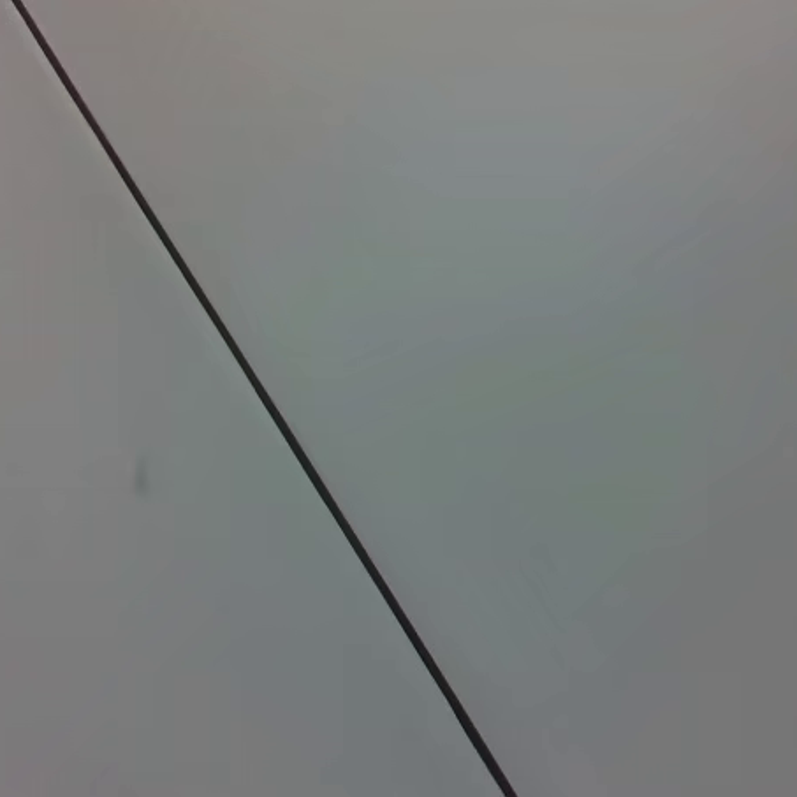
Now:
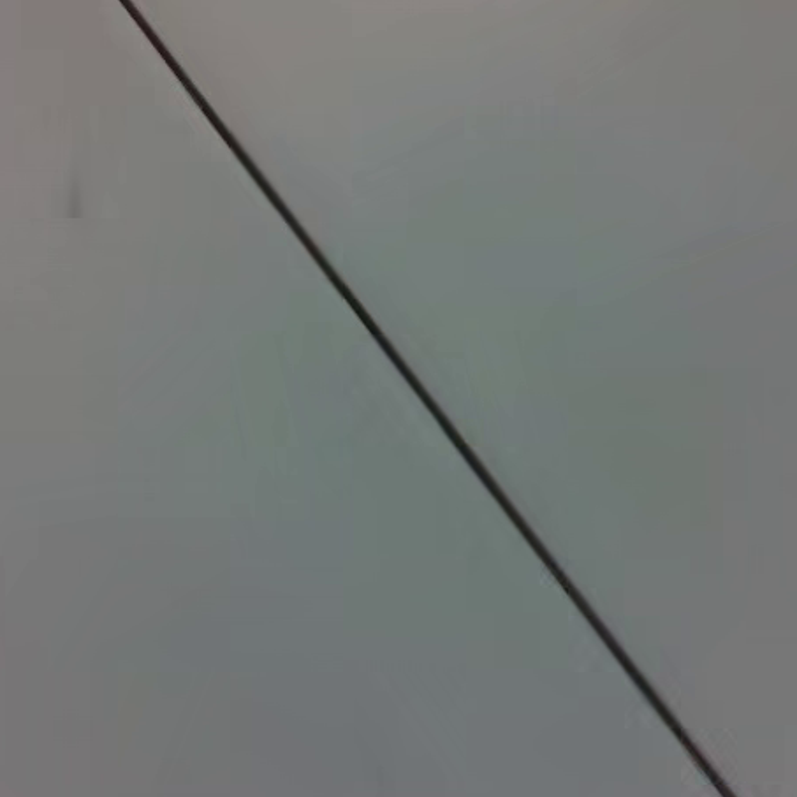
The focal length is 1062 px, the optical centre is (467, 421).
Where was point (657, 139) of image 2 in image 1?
[660, 453]
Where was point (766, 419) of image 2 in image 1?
[757, 723]
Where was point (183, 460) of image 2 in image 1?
[212, 729]
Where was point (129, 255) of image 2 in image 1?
[183, 533]
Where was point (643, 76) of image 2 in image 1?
[649, 397]
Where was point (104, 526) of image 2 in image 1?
[133, 791]
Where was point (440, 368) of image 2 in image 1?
[455, 653]
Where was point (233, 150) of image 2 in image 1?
[284, 442]
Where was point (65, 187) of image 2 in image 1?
[133, 469]
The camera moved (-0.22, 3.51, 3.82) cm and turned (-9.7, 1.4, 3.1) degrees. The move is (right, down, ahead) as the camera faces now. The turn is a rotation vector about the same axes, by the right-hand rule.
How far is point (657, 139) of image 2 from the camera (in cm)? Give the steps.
Same point in image 1: (660, 453)
Lens distortion: small
With the camera's turn undone = (660, 453) rotated by (9.7, -1.4, -3.1) degrees = (632, 263)
Parallax in y = 263 - 139 = 124 px
Pixels from centre = 263 - 421 = -158 px
Depth = (focal length * move down - pixels from centre * move ahead) / parallax = (1062 * 3.51 - (-158) * 3.82) / 124 = (3727.62 - (-603.56)) / 124 = 4331.18 / 124 = 34.9 cm
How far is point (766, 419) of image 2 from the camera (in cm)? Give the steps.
Same point in image 1: (757, 723)
Lens distortion: small
With the camera's turn undone = (757, 723) rotated by (9.7, -1.4, -3.1) degrees = (731, 520)
Parallax in y = 520 - 419 = 101 px
Pixels from centre = 520 - 421 = 99 px
Depth = (focal length * move down - pixels from centre * move ahead) / parallax = (1062 * 3.51 - 99 * 3.82) / 101 = (3727.62 - 378.18) / 101 = 3349.44 / 101 = 33.2 cm
